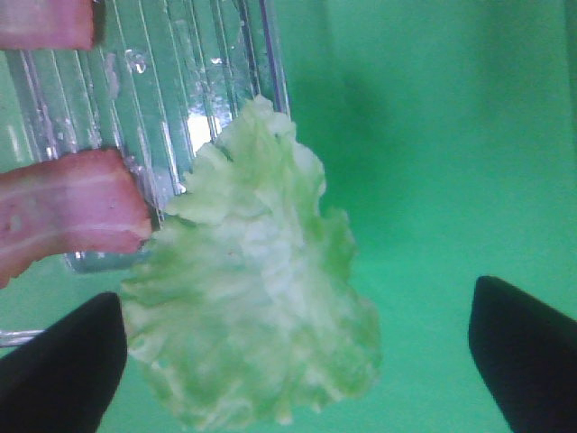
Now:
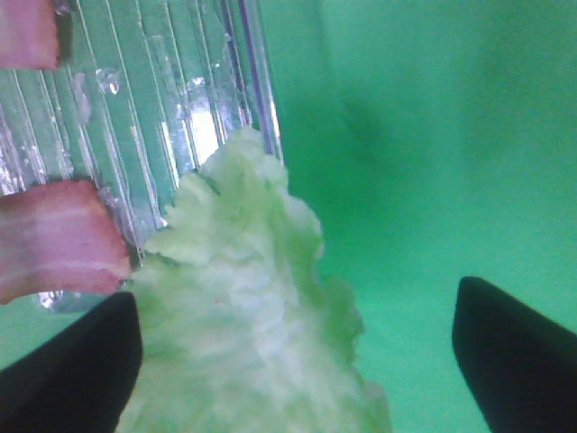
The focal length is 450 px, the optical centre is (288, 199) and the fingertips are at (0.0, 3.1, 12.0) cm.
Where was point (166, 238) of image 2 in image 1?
[184, 202]
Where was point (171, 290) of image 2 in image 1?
[189, 246]
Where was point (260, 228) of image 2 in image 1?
[269, 185]
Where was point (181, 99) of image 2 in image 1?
[200, 77]
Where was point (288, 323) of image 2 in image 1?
[294, 263]
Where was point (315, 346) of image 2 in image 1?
[317, 277]
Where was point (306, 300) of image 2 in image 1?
[309, 236]
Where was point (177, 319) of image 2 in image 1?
[194, 269]
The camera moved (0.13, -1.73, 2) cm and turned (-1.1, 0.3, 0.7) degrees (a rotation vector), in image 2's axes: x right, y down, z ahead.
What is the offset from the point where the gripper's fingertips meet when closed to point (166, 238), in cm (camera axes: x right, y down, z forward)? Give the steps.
Match in image 1: (184, 202)
Lens distortion: small
Corrected for the turn = (184, 202) rotated by (1.1, -0.3, -0.7) degrees = (182, 195)
Shift in y = 195 − 238 = -43 px
Pixels from centre = 195 − 199 = -4 px
Depth = (focal length × move down − pixels from centre × move ahead) / shift = (450 × (-1.73) − (-4) × 2) / (-43) = (-778.5 − (-8)) / (-43) = -770.5 / (-43) = 17.9 cm
Right of the camera = (x − centre x) × depth / focal length = (166 − 288) × 17.9 / 450 = -4.9 cm
Down from the camera = (y − centre y) × depth / focal length = (238 − 199) × 17.9 / 450 = 1.6 cm
From the fingertips = (right, down, depth) − fingertips = (-4.9, 1.6, 17.9) − (0.0, 3.1, 12.0) = (-4.9, -1.5, 5.9) cm
Between the fingers? no
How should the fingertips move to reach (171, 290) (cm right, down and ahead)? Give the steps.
Match in image 1: (189, 246)
Lens distortion: small
Corrected for the turn = (189, 246) rotated by (1.1, -0.3, -0.7) degrees = (187, 239)
Shift in y = 239 − 290 = -51 px
Pixels from centre = 239 − 199 = 40 px
Depth = (focal length × move down − pixels from centre × move ahead) / shift = (450 × (-1.73) − 40 × 2) / (-51) = (-778.5 − 80) / (-51) = -858.5 / (-51) = 16.8 cm
Right of the camera = (x − centre x) × depth / focal length = (171 − 288) × 16.8 / 450 = -4.4 cm
Down from the camera = (y − centre y) × depth / focal length = (290 − 199) × 16.8 / 450 = 3.4 cm
From the fingertips = (right, down, depth) − fingertips = (-4.4, 3.4, 16.8) − (0.0, 3.1, 12.0) = (-4.4, 0.3, 4.8) cm
Between the fingers? no
